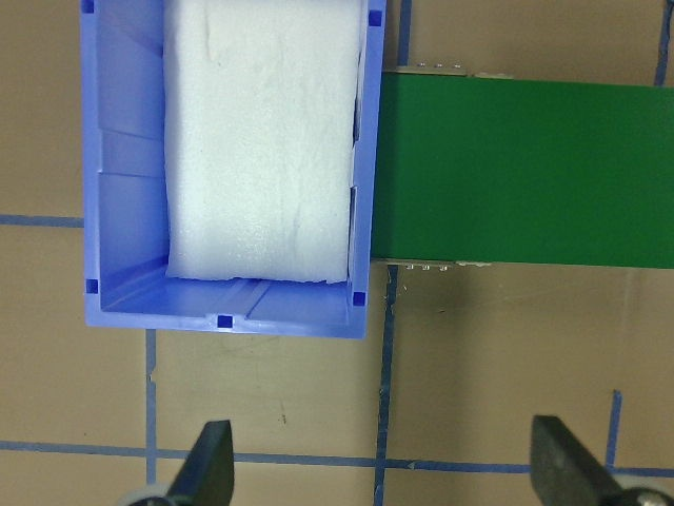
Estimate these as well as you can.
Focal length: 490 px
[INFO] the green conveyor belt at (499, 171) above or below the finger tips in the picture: above
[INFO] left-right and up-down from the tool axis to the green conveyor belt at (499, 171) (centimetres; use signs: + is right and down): (+11.7, -9.8)
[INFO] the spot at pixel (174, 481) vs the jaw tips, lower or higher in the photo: lower
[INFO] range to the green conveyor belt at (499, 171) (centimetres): 40.1
